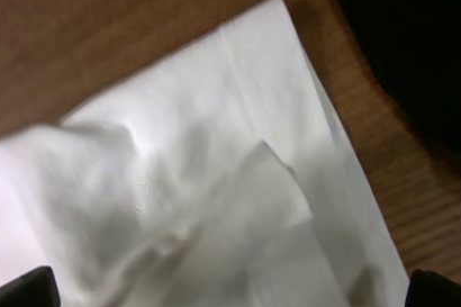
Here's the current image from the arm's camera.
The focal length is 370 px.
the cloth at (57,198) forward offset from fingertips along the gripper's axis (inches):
2.3
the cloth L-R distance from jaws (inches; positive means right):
-3.0
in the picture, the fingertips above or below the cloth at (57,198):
below
